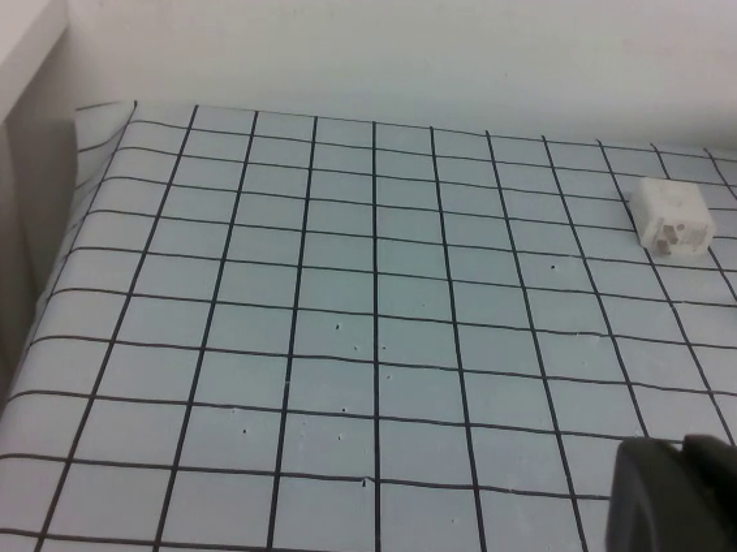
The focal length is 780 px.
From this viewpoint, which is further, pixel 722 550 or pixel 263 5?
pixel 263 5

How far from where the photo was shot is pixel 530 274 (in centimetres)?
50.4

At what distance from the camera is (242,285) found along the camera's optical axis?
0.460 meters

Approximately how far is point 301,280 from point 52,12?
27.6cm

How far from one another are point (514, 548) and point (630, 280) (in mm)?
232

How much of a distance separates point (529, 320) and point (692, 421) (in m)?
0.103

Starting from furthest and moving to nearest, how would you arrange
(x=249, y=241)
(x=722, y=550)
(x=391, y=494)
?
(x=249, y=241), (x=391, y=494), (x=722, y=550)

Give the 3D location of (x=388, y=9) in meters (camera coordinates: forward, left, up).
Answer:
(0.597, -0.015, 0.199)

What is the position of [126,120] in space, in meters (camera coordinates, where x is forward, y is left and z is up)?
(0.617, 0.187, 0.121)

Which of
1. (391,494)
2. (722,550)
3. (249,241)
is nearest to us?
(722,550)

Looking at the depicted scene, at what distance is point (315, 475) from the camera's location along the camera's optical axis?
14.15 inches

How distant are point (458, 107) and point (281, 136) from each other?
14.9 centimetres

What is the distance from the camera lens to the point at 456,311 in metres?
0.465

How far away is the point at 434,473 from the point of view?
1.210 ft

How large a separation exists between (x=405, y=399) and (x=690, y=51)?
400 mm

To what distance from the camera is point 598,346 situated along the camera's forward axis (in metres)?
0.455

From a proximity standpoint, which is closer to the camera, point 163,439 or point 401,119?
point 163,439

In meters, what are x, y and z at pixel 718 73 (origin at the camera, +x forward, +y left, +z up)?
(0.637, -0.278, 0.161)

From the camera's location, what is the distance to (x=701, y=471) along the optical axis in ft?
0.320

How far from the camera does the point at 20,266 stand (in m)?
0.649

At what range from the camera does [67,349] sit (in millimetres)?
404

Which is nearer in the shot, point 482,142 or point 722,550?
point 722,550

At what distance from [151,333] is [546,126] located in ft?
1.273
